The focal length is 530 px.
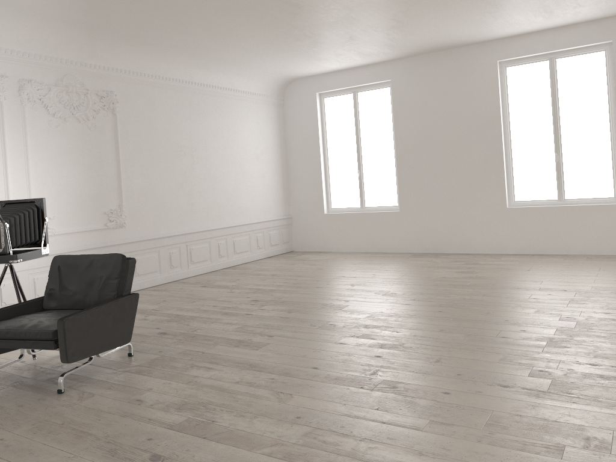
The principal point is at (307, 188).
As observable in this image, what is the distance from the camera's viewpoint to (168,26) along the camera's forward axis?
24.5 ft

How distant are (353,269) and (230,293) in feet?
7.69

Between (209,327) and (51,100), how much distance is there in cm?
395

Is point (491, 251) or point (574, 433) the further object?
point (491, 251)

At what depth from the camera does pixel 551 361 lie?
13.3ft

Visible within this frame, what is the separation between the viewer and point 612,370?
380 centimetres

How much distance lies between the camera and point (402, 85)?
10.5 m

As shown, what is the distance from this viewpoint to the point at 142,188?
8.53 metres

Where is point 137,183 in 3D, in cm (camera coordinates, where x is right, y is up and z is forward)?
(-271, 7, 845)

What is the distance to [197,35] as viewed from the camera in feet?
26.1

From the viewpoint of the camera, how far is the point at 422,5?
7.27 m

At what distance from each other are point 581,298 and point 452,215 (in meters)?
4.16

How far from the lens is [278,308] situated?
21.2 ft

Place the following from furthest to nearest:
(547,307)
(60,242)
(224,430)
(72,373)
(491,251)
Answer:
(491,251) → (60,242) → (547,307) → (72,373) → (224,430)

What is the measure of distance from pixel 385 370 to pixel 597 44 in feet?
23.9

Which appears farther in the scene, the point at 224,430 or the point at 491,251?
the point at 491,251

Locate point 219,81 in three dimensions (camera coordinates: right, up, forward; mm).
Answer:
(-1684, 2043, 10161)

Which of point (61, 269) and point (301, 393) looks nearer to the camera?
point (301, 393)

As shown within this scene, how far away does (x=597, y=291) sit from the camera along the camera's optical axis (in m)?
6.21

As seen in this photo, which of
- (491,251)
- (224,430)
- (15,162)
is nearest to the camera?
(224,430)

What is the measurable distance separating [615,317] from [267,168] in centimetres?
754

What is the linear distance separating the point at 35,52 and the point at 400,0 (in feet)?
16.1

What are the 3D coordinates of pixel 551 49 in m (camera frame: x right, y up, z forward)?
(4.13, 2.35, 9.00)
